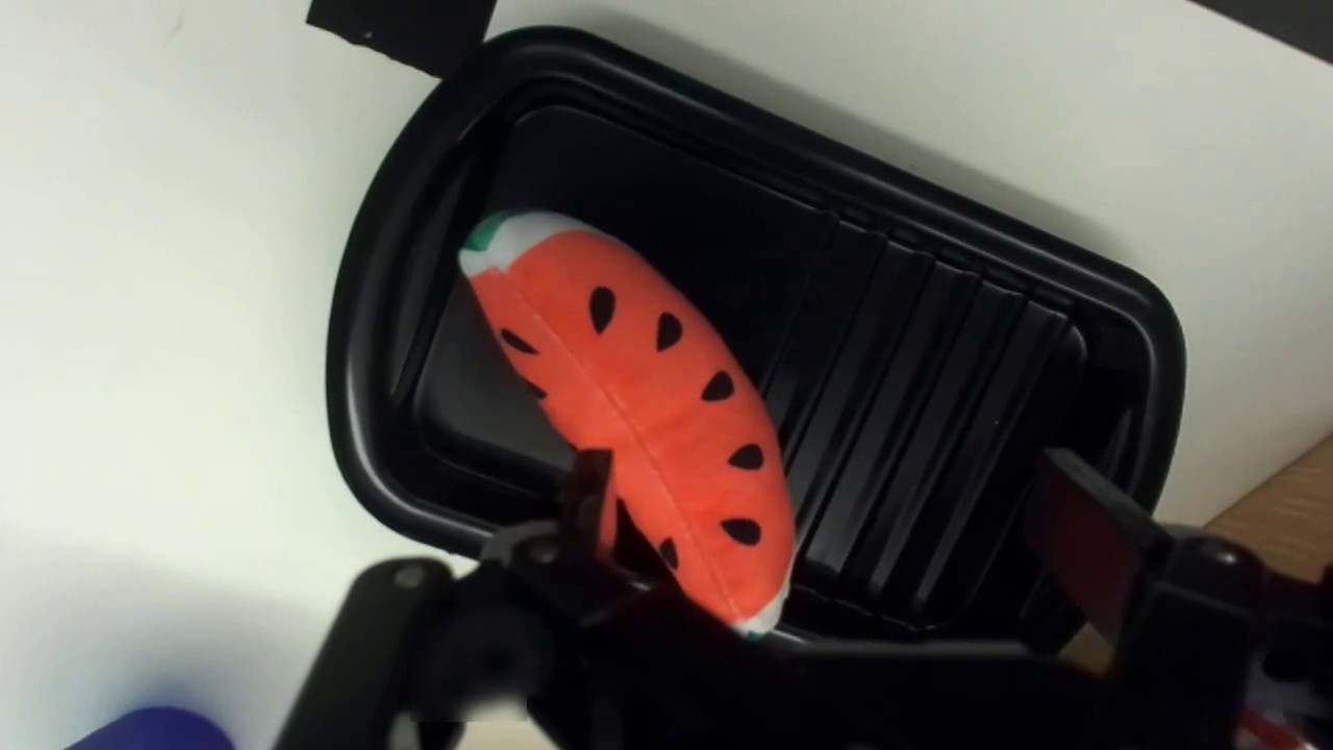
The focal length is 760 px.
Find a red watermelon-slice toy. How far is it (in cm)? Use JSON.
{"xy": [625, 395], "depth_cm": 20.4}
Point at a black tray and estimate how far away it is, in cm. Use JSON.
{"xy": [915, 365], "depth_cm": 25.5}
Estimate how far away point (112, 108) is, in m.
0.23
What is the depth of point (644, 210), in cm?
24.1
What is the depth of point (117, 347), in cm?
24.1
